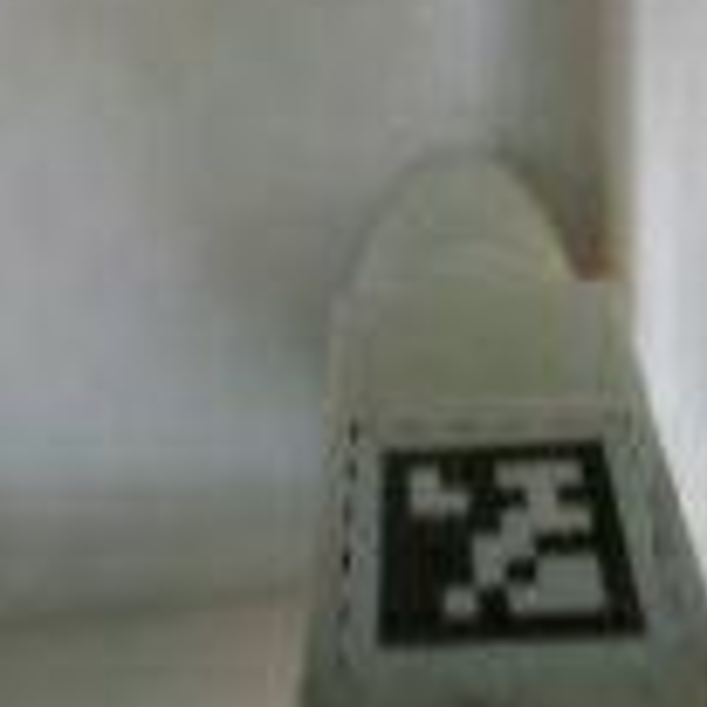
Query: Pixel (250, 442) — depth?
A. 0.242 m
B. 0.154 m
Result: B.
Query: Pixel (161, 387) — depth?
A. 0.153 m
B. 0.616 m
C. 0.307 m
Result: A.
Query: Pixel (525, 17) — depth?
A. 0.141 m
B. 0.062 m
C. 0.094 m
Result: A.
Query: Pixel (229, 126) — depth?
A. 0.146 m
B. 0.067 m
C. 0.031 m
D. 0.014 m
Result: A.
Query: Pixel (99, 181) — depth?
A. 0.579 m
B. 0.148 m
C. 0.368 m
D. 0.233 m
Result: B.
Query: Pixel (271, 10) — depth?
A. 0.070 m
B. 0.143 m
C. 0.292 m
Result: B.
